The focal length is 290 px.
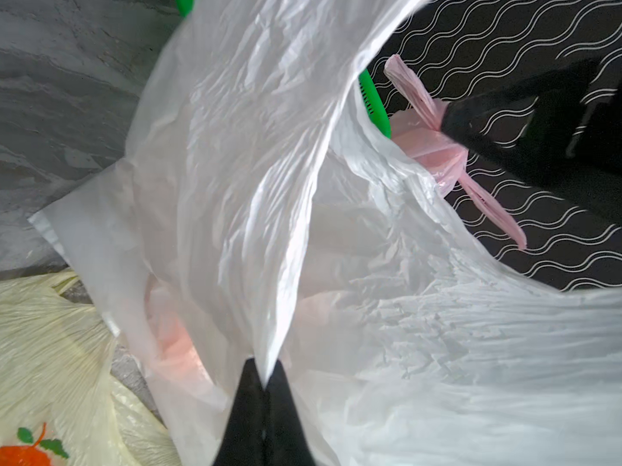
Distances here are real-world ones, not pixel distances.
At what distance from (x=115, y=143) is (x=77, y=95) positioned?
6.4cm

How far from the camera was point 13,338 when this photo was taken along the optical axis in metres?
0.20

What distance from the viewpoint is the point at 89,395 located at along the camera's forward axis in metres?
0.23

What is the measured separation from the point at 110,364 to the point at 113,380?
0.53 inches

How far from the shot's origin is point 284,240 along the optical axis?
0.11 metres

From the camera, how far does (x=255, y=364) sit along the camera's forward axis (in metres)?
0.09

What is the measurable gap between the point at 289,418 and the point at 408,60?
81.0 cm

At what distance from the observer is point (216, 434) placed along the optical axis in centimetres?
26.7

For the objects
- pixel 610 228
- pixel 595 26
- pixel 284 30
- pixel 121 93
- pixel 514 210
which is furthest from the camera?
pixel 514 210

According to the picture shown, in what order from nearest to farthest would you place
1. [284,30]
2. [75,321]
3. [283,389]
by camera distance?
1. [283,389]
2. [284,30]
3. [75,321]

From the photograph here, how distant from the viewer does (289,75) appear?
0.11 meters

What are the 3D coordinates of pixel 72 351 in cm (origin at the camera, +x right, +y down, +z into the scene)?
(-20.6, 9.5, 22.7)

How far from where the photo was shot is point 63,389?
0.22 metres

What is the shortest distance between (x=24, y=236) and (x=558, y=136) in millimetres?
398

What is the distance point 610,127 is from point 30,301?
0.41 metres

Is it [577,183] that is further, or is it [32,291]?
[32,291]

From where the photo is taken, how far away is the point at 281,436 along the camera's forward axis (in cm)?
6.6

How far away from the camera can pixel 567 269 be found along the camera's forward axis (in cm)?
64.6

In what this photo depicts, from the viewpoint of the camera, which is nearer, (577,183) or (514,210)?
(577,183)

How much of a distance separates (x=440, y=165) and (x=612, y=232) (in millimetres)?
333

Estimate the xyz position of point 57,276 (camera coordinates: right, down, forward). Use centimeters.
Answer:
(-22.8, 3.7, 23.2)

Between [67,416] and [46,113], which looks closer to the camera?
[67,416]

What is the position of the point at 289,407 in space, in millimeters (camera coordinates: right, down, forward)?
(-6, 40, 74)
